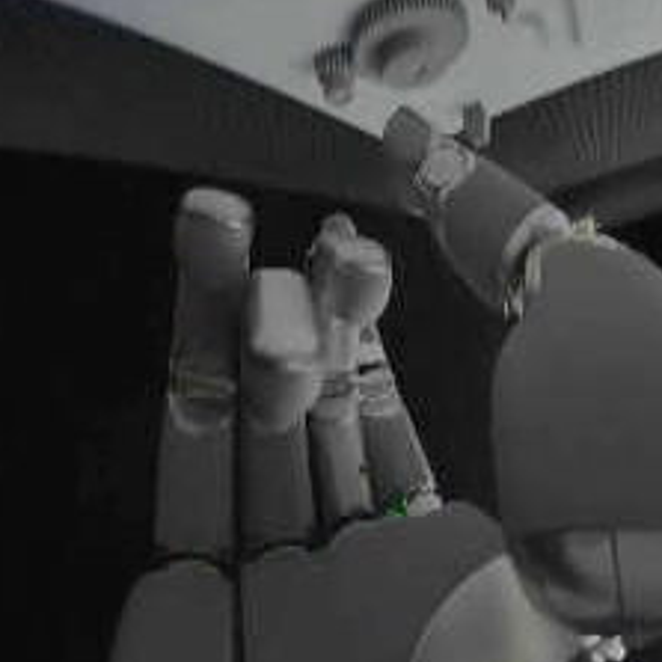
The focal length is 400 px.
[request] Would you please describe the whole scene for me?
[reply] A jointed robotic hand reaches up from the bottom of the view, with several fingers near the middle and a thick thumb-like digit on the right. Beyond it, at the top, a pale surface with dark borders holds some toothed parts. The rest of the background is mostly black.
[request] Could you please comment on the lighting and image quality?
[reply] Dim, nearly colourless and somewhat blurry.
[request] Estimate the distance that separates the point at x=449, y=99 and the gear at x=405, y=40. Use inches. Just the number.
[reply] 4.5
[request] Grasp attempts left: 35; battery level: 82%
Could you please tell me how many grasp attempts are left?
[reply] There are 35 grasp attempts left.
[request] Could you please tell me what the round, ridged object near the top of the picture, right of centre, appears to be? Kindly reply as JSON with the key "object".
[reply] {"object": "gear"}
